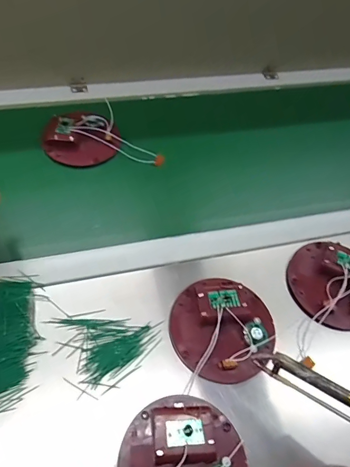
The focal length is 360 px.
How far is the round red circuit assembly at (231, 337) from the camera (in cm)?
41.8
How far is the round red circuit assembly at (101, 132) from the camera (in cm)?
57.9
